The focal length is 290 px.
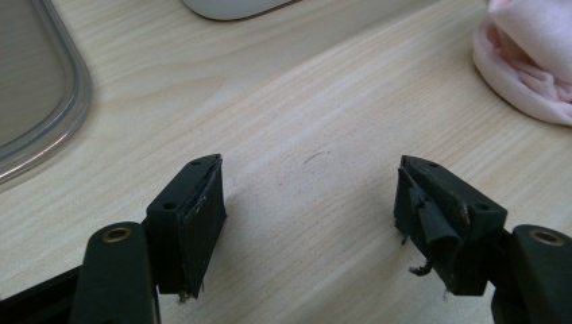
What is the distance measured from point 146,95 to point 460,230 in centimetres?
13.3

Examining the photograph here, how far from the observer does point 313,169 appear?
116 mm

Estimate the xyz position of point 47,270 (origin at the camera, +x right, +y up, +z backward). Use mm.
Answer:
(-79, -36, -96)

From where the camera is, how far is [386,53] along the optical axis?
14.9 cm

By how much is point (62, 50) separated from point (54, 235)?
0.093m

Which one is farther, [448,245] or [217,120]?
[217,120]

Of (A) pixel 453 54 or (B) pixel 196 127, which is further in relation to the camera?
(A) pixel 453 54

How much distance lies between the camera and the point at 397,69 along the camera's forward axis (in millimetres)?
143

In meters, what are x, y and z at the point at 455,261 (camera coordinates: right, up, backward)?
(0.036, -0.021, -0.062)

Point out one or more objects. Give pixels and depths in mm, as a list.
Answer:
- pink cloth (526,61): 130 mm

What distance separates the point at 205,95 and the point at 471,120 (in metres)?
0.119

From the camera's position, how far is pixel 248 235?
10.2 centimetres

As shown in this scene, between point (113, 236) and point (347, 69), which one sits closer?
point (113, 236)

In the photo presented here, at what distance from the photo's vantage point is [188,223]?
6.4 cm

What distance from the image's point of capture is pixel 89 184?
0.368ft

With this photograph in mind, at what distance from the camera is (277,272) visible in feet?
0.316

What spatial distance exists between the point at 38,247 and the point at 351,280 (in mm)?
107

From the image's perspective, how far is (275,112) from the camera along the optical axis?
0.130 m
